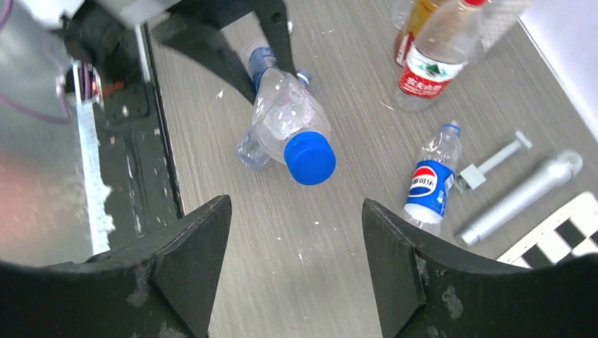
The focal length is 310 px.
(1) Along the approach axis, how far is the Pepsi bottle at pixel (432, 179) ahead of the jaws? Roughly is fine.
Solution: 185 millimeters.
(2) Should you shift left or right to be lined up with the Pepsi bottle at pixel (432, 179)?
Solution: Right.
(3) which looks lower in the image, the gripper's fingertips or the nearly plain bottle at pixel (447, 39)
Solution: The gripper's fingertips.
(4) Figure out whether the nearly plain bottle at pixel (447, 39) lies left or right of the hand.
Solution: Right.
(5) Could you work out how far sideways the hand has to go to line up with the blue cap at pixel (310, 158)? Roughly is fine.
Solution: 9 millimeters right.
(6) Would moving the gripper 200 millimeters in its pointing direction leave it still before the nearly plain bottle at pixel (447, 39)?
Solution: Yes.
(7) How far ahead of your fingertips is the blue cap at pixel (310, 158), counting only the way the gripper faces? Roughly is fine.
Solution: 40 millimeters.
